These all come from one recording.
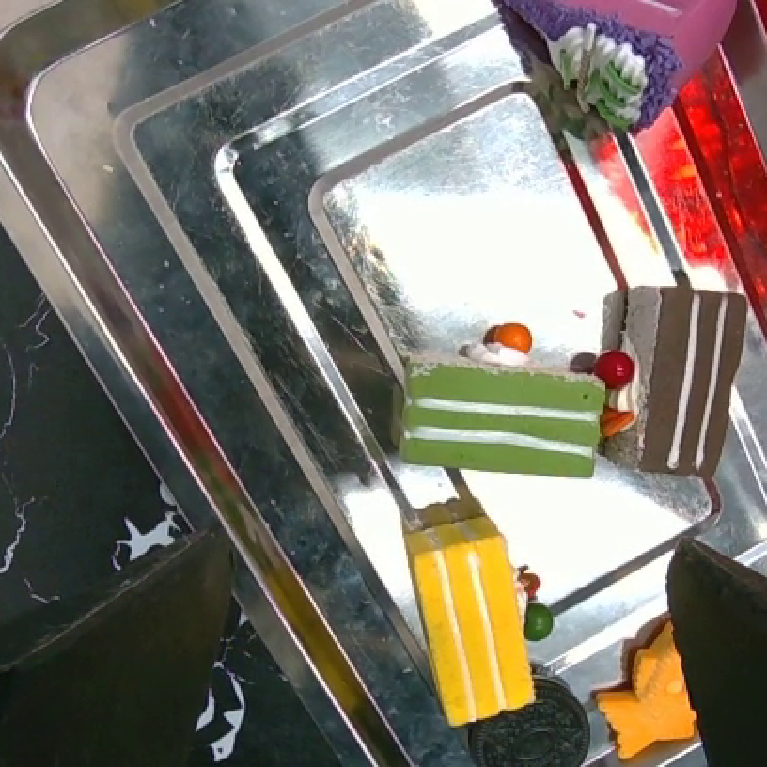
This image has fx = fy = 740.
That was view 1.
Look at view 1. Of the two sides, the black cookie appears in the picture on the right.
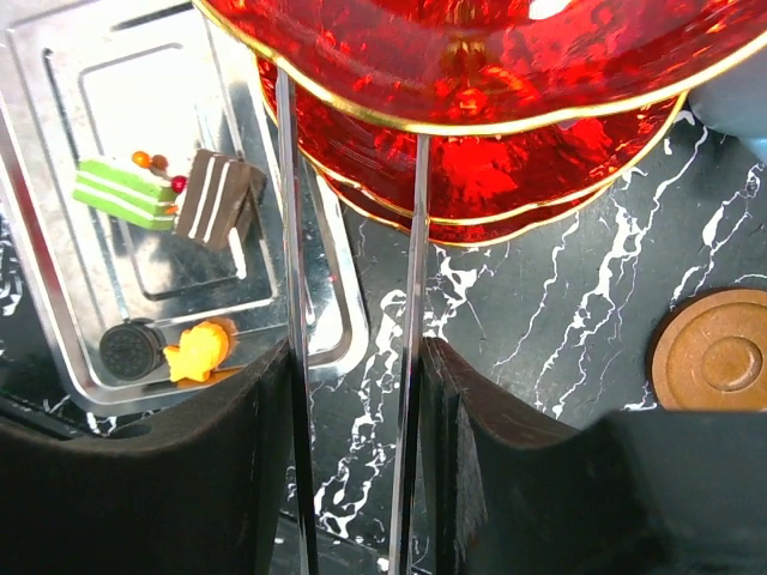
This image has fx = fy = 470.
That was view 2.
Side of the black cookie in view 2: left.
